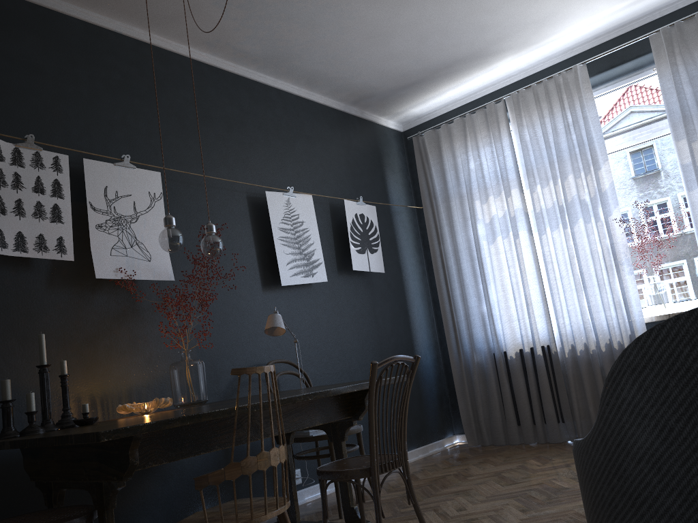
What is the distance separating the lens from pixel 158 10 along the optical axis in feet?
11.6

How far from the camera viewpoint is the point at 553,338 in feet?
15.2

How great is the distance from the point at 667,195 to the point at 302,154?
109 inches

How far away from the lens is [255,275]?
3.99m

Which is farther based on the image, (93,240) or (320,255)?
(320,255)

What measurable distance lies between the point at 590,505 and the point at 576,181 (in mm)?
3707

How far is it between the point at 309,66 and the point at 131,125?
148 cm

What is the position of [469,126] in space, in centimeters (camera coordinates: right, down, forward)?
(102, -123, 515)

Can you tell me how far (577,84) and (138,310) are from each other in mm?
3510

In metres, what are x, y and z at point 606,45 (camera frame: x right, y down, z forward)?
(1.97, -1.73, 4.62)

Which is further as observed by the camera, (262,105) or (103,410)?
(262,105)

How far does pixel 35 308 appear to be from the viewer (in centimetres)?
289

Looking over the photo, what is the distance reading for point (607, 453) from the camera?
3.69 feet

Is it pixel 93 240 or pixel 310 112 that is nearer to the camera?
pixel 93 240

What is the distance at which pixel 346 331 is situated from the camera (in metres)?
4.57

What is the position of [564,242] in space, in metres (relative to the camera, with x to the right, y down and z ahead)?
(1.64, -0.22, 4.62)

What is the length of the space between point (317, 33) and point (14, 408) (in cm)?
286

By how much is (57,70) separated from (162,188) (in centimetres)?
82

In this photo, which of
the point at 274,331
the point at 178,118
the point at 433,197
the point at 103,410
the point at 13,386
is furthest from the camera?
the point at 433,197

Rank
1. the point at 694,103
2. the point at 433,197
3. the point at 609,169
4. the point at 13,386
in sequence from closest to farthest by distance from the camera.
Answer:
1. the point at 13,386
2. the point at 694,103
3. the point at 609,169
4. the point at 433,197

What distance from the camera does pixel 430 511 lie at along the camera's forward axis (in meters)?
3.16

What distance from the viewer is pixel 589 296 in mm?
4439

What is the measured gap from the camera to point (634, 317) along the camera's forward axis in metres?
4.25
